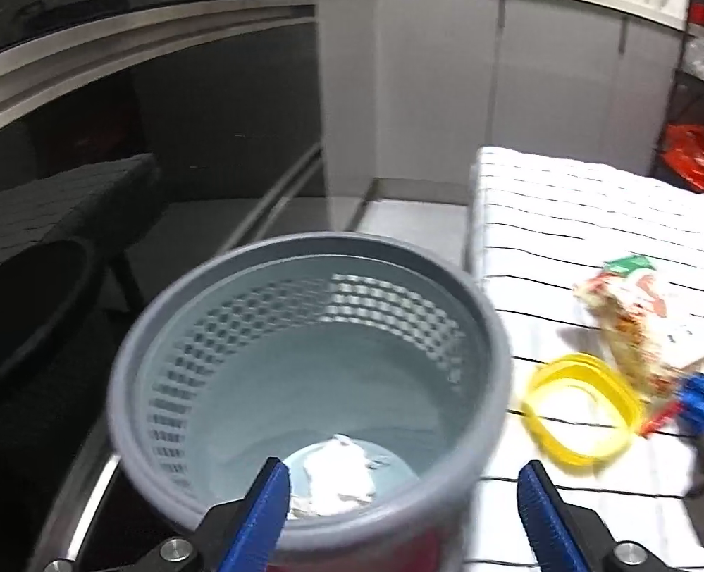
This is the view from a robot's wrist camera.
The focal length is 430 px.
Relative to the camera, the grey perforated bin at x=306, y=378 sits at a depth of 43 cm.
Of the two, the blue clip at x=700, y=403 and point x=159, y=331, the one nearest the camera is the blue clip at x=700, y=403.
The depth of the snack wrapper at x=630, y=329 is 22 cm.
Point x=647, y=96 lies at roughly 97 cm from the camera.
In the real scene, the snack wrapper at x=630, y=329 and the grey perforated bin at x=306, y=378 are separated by 31 cm, point to point.
